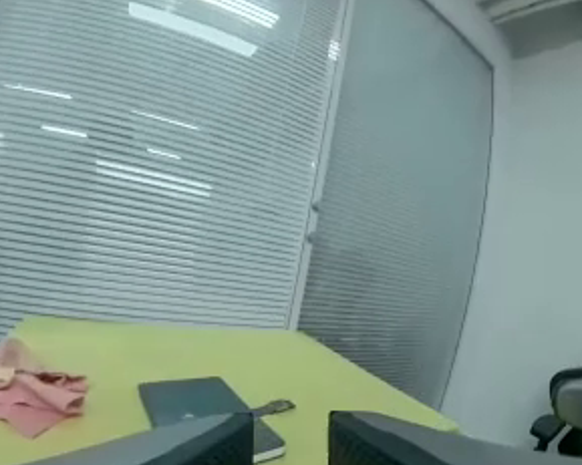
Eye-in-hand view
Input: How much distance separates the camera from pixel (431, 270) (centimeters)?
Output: About 132.9 centimeters from the camera.
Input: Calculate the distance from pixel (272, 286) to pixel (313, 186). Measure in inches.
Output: I get 13.9 inches.
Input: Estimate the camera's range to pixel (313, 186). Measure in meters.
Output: Somewhere near 0.995 meters.
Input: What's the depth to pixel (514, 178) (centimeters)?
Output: Maybe 151.4 centimeters.
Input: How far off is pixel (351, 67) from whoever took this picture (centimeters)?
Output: About 108.0 centimeters.
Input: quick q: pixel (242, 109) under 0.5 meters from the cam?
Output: No
